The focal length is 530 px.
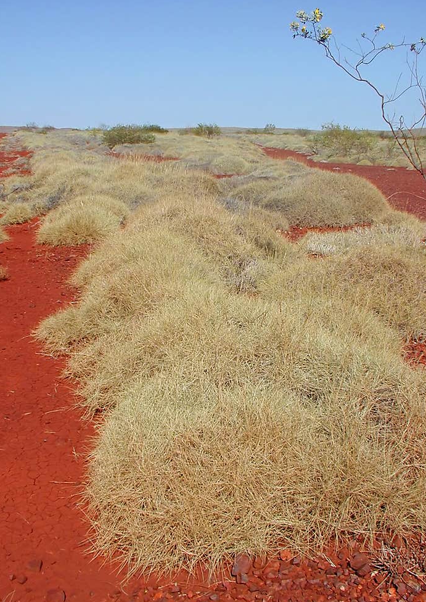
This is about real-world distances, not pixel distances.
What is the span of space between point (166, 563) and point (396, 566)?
1217 mm

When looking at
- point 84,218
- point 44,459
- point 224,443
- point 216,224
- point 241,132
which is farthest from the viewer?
point 241,132

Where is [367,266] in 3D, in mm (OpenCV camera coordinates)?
(1930, -438, 6615)

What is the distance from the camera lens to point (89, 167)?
16138mm

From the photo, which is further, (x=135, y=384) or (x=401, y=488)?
(x=135, y=384)

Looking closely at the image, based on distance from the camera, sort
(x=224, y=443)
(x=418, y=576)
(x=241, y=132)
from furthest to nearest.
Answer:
(x=241, y=132)
(x=224, y=443)
(x=418, y=576)

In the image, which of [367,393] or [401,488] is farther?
[367,393]

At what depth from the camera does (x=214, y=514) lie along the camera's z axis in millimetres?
2949

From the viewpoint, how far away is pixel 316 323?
15.6 feet

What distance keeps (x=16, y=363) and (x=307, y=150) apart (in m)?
35.6

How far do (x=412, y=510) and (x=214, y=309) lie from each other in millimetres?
2471

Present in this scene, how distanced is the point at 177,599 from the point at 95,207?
905 cm

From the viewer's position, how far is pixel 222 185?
14.8m

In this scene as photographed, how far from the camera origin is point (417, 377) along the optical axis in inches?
150

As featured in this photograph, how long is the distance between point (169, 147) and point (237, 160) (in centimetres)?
1147

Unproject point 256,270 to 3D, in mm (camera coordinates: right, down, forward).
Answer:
(578, -404, 6980)

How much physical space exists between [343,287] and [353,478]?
336cm

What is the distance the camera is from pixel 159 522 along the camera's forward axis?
2.95 m

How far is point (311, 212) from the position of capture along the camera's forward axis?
12.0m

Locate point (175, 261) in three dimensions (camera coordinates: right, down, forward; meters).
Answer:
(-0.45, -0.47, 6.40)

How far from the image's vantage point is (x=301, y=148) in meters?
39.8

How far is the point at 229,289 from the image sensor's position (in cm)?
623

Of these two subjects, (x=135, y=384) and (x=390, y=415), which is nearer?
(x=390, y=415)
